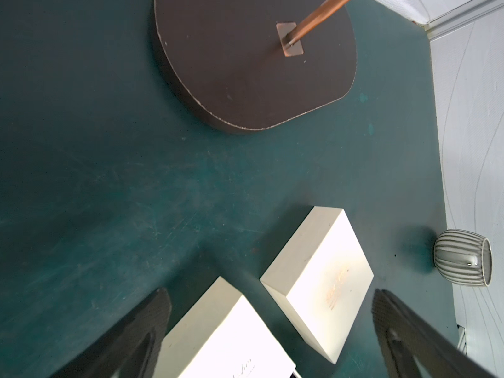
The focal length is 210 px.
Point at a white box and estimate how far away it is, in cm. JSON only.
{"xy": [317, 277], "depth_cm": 17.2}
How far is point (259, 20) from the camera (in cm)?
16.2
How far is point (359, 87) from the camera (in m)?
0.28
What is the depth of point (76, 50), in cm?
11.3
